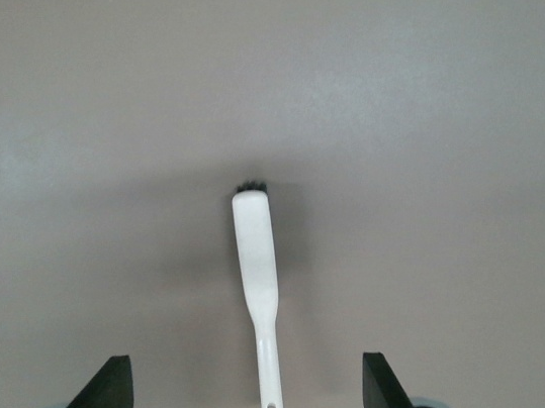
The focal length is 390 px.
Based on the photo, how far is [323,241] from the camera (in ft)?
1.534

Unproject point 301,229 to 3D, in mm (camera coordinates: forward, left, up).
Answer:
(466, -35, -31)

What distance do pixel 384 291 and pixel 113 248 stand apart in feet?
1.108

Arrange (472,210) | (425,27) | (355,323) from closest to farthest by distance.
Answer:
(425,27)
(472,210)
(355,323)

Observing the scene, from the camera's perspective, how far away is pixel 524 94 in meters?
0.428

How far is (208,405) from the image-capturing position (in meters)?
0.514

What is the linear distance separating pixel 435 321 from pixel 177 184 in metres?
0.358

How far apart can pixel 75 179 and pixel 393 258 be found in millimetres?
394

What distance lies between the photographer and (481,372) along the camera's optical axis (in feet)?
1.597

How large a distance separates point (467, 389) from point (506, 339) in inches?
3.21

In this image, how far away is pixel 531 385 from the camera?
0.487m

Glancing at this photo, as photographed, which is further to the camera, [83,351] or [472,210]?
[83,351]

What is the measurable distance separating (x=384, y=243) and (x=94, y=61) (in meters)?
0.395

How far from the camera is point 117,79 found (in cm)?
44.6

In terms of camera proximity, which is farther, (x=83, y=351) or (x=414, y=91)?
(x=83, y=351)

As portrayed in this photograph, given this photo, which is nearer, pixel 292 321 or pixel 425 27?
pixel 425 27

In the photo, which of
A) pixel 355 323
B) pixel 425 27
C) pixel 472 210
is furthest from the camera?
pixel 355 323

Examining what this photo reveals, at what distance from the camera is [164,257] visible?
0.481 metres

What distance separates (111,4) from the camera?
432mm

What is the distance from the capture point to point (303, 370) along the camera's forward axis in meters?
0.498

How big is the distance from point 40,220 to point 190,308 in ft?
0.703

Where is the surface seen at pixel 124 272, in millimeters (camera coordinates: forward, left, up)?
(487, 185, -86)

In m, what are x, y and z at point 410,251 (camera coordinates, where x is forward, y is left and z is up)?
(0.465, -0.164, -0.058)
